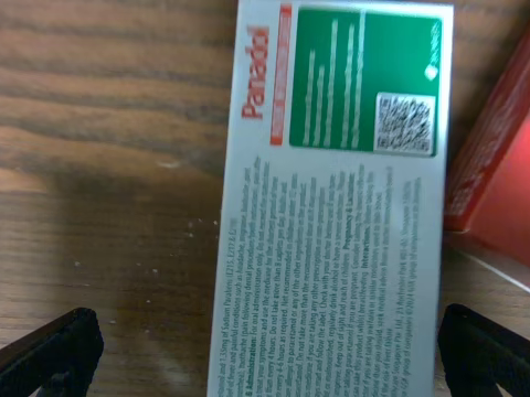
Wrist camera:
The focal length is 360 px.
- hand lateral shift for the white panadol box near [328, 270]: 1.6 cm right
